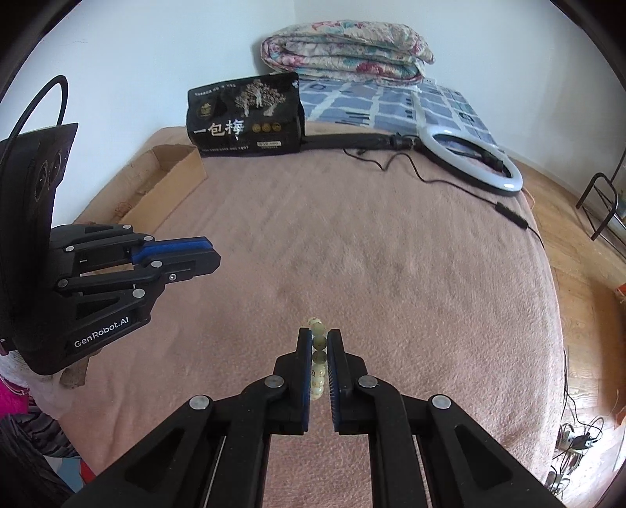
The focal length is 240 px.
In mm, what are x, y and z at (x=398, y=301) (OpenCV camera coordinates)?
(83, 31, 230)

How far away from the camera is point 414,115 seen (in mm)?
566

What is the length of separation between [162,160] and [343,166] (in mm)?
368

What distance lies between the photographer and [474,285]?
23.5cm

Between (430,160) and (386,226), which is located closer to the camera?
(386,226)

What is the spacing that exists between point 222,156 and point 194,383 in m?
0.413

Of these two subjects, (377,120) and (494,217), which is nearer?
(494,217)

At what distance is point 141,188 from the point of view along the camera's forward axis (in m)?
0.372

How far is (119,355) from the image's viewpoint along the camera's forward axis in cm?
20.1

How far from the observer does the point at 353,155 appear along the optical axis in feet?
1.277

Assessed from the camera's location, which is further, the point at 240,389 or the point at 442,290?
the point at 442,290

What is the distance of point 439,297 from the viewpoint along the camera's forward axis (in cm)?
23.0

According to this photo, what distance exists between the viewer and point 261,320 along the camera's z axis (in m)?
0.226

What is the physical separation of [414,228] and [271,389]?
0.275 m

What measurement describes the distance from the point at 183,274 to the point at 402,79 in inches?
43.50

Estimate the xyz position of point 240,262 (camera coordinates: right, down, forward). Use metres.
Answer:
(-0.086, -0.010, 0.267)

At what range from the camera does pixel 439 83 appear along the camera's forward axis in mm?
949
